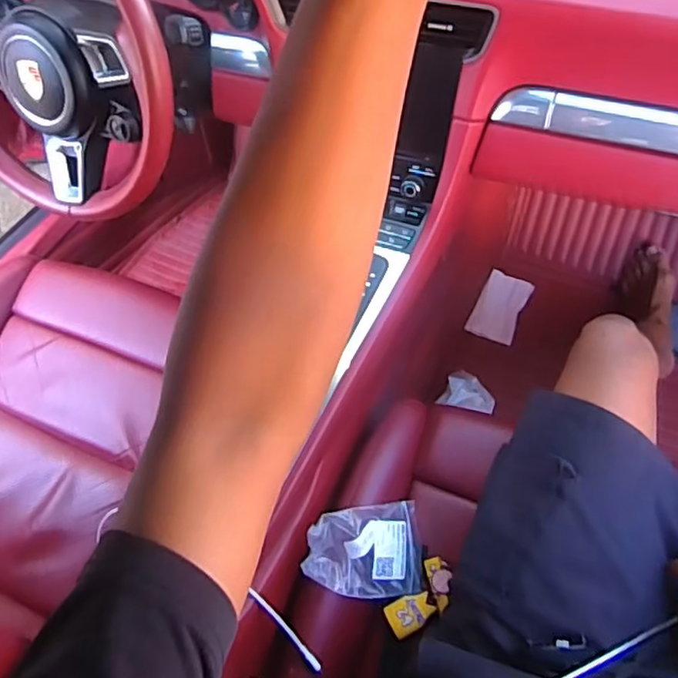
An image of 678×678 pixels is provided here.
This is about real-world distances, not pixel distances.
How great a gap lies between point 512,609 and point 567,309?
681mm

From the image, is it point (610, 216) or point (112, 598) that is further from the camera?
point (610, 216)

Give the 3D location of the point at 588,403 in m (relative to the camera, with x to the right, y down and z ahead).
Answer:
(0.244, 0.063, 0.601)

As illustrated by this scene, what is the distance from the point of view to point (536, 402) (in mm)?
633

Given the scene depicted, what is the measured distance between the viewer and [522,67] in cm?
61.7

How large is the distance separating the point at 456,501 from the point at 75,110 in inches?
24.02

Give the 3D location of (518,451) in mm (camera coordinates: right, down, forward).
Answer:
(176, 111, 604)

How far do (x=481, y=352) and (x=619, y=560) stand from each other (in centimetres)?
54.0

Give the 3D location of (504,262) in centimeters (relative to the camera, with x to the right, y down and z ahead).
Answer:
(31.4, -14.6, 117.0)

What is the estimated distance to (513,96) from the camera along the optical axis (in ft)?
2.094

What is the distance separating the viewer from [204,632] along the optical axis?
0.235m

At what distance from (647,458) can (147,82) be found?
0.600 meters

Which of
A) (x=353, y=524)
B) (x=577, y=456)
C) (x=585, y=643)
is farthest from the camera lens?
(x=353, y=524)

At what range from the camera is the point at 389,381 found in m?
0.816

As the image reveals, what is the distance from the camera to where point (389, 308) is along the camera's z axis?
2.286 ft

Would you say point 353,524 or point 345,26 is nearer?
point 345,26

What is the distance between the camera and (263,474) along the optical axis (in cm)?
27.6

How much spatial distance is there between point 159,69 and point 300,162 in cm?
44.5

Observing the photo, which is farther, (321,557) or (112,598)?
(321,557)

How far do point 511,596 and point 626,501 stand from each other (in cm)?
14.0

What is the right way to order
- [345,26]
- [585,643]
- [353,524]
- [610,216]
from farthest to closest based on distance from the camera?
[610,216] → [353,524] → [585,643] → [345,26]

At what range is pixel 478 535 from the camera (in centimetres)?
60.3

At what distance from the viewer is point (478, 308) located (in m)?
1.116
